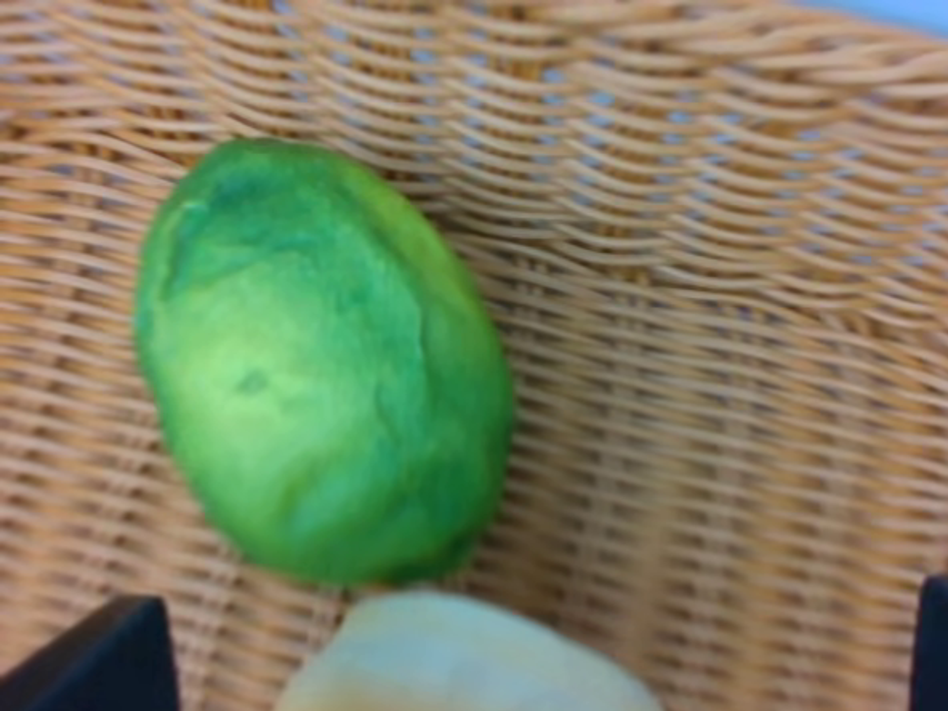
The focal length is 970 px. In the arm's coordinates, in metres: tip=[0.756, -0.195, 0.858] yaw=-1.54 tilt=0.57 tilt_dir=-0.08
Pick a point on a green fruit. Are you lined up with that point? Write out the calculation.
Green fruit: pixel (321, 362)
Spot straight below the gripper: (501, 607)
Offset right in the picture ≈ -0.031 m
Offset up in the picture ≈ 0.041 m
Picture right, in the arm's axes = (cos(yaw), sin(yaw)) = (cos(-1.54), sin(-1.54)) = (0.031, -1.000)
Picture up, in the arm's axes = (-sin(yaw), cos(yaw)) = (1.000, 0.031)
Move = offset right × picture right + offset up × picture up = -0.031 × (0.031, -1.000) + 0.041 × (1.000, 0.031) = (0.040, 0.032) m
Goal = tip + move = (0.756, -0.195) + (0.040, 0.032) = (0.796, -0.163) m
Distance to move = √(0.040² + 0.032²) = 0.051 m
Lined up (within 0.02 m)? 0.051 ≥ 0.02, so no
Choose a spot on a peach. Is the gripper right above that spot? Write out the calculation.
Peach: pixel (465, 681)
Spot straight below the gripper: (501, 607)
Offset right in the picture ≈ -0.006 m
Offset up in the picture ≈ -0.012 m
Picture right, in the arm's axes = (cos(yaw), sin(yaw)) = (cos(-1.54), sin(-1.54)) = (0.031, -1.000)
Picture up, in the arm's axes = (-sin(yaw), cos(yaw)) = (1.000, 0.031)
Move = offset right × picture right + offset up × picture up = -0.006 × (0.031, -1.000) + (-0.012) × (1.000, 0.031) = (-0.012, 0.006) m
Goal = tip + move = (0.756, -0.195) + (-0.012, 0.006) = (0.744, -0.189) m
Distance to move = √((-0.012)² + 0.006²) = 0.013 m
Lined up (within 0.02 m)? 0.013 < 0.02, so yes
